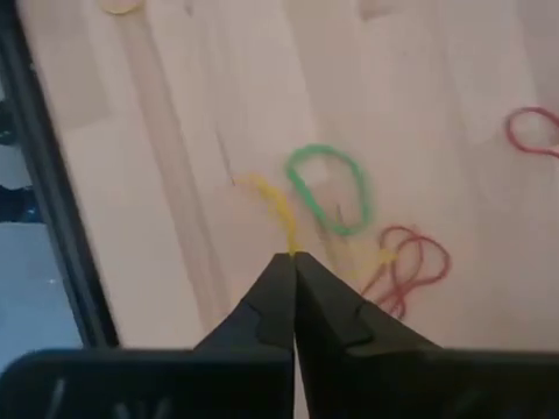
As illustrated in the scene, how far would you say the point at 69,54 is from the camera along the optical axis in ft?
0.854

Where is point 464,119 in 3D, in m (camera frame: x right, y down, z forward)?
(0.122, -0.060, 0.261)

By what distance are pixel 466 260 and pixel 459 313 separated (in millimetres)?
38

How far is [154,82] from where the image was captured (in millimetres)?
261

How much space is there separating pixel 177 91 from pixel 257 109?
59 millimetres

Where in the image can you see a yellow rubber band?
(285, 210)

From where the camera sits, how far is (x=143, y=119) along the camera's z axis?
264mm

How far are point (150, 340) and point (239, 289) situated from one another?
81mm

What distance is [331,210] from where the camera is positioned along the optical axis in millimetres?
268

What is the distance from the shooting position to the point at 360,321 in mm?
66

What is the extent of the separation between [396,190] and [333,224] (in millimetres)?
48

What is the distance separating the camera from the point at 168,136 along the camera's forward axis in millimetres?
265

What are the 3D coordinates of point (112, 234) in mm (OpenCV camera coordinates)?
(-125, 19, 274)

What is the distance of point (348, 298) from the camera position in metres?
0.076

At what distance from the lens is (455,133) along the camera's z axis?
26.2 centimetres

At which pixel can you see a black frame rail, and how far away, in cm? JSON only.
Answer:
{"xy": [51, 199], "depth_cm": 26.7}
